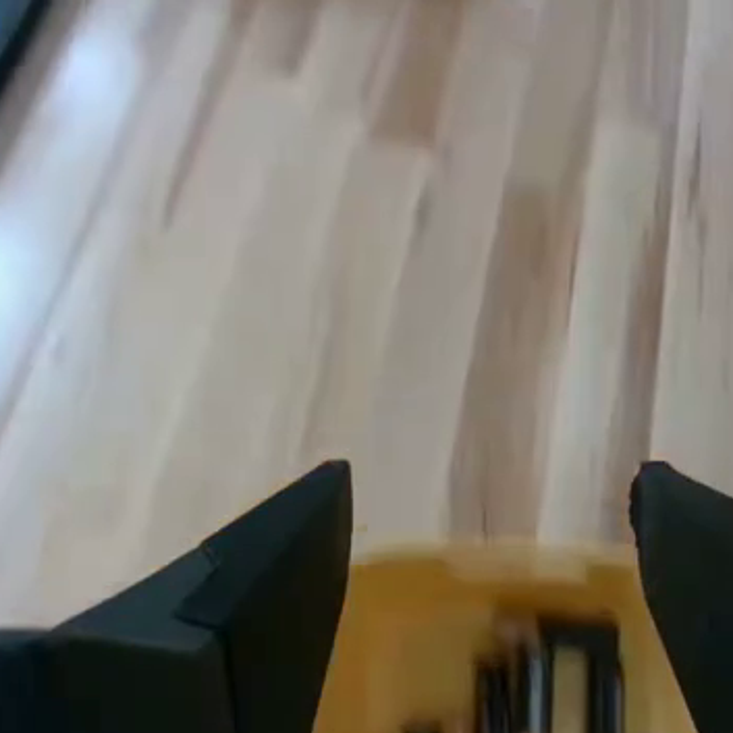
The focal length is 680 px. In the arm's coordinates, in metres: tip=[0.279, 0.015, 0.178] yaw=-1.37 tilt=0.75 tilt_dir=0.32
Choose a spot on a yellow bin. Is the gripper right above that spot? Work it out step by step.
Yellow bin: at (430, 594)
Going straight down, the gripper lands at: (510, 588)
Gap right in the picture ≈ -0.031 m
Gap up in the picture ≈ -0.002 m
Picture right, in the arm's axes = (cos(yaw), sin(yaw)) = (cos(-1.37), sin(-1.37)) = (0.199, -0.980)
Picture up, in the arm's axes = (-sin(yaw), cos(yaw)) = (0.980, 0.199)
Move = gap right * picture right + gap up * picture up = -0.031 * (0.199, -0.980) + (-0.002) * (0.980, 0.199) = (-0.008, 0.030) m
Goal = tip + move = (0.279, 0.015) + (-0.008, 0.030) = (0.271, 0.045) m
Length of the move = sqrt((-0.008)^2 + 0.030^2) = 0.031 m
Lined up (within 0.02 m)? 0.031 >= 0.02, so no
